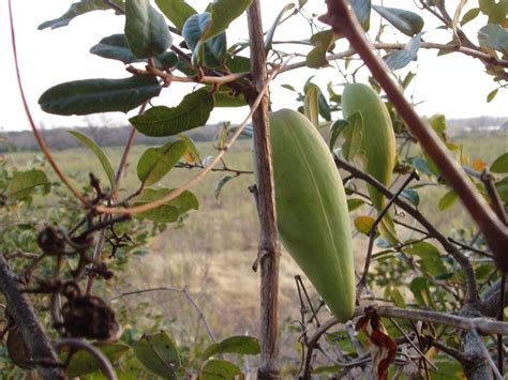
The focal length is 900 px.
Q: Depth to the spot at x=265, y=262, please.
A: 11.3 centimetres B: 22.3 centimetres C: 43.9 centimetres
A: C: 43.9 centimetres
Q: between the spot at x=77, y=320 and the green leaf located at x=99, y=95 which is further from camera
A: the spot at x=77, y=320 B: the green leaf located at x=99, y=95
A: B: the green leaf located at x=99, y=95
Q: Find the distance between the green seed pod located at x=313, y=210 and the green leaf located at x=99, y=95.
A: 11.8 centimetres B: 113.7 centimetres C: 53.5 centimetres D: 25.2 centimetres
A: A: 11.8 centimetres
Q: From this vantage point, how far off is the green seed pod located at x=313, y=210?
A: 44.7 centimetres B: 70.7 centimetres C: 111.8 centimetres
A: A: 44.7 centimetres
